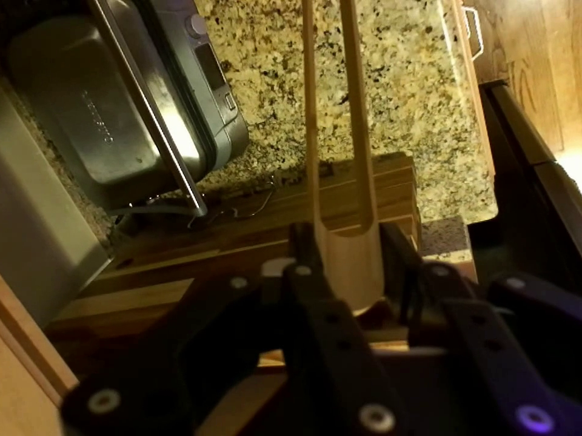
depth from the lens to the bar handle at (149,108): 0.55 meters
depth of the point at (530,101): 1.54 meters
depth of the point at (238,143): 0.71 meters
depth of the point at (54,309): 0.68 meters
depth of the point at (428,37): 0.62 meters
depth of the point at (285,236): 0.59 meters
